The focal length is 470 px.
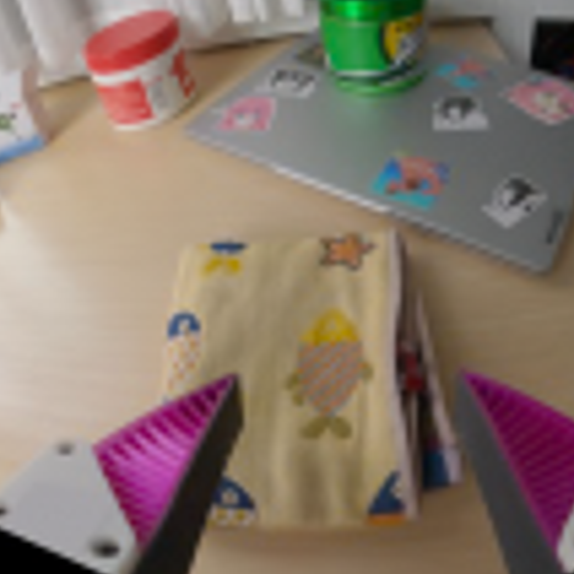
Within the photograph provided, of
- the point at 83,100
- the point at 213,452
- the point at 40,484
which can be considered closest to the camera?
the point at 40,484

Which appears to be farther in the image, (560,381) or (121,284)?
(121,284)

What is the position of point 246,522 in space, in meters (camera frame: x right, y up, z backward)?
(-0.021, -0.108, -0.196)

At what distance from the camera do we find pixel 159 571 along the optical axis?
0.079m

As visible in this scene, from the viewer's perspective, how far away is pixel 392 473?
199 millimetres

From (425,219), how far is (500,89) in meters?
0.162

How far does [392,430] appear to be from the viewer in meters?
0.209

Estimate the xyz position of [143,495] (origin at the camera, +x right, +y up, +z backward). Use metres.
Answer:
(-0.032, -0.047, -0.093)

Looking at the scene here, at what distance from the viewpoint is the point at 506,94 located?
1.101 feet

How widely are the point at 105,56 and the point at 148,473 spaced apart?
0.380 m

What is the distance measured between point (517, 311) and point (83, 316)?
0.914 feet

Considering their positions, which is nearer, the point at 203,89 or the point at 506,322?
the point at 506,322

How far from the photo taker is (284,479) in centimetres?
20.7

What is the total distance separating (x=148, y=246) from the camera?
337 mm

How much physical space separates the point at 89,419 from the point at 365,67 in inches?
12.85

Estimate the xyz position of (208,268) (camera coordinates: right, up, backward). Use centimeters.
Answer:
(-4.8, 1.1, -28.9)

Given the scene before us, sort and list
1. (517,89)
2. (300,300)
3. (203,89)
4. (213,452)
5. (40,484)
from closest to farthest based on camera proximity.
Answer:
1. (40,484)
2. (213,452)
3. (300,300)
4. (517,89)
5. (203,89)

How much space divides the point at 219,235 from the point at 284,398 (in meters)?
0.140

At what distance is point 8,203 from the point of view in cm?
40.8

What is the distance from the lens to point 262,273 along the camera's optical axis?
0.279 meters

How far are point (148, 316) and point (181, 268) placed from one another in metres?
0.039

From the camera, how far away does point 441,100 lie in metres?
0.346

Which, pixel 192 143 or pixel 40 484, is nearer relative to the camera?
pixel 40 484
